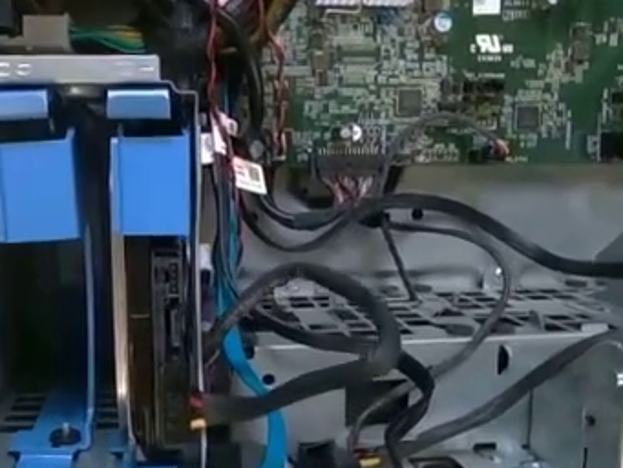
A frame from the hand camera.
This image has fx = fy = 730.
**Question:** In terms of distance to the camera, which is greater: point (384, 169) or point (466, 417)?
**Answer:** point (384, 169)

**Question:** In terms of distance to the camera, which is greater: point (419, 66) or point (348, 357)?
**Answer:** point (419, 66)

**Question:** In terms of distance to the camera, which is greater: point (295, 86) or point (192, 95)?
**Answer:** point (295, 86)

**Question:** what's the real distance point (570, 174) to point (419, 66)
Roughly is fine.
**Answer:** around 0.10 meters

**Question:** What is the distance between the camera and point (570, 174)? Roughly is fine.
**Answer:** around 0.38 meters

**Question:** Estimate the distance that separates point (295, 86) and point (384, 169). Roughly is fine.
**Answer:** around 0.06 meters

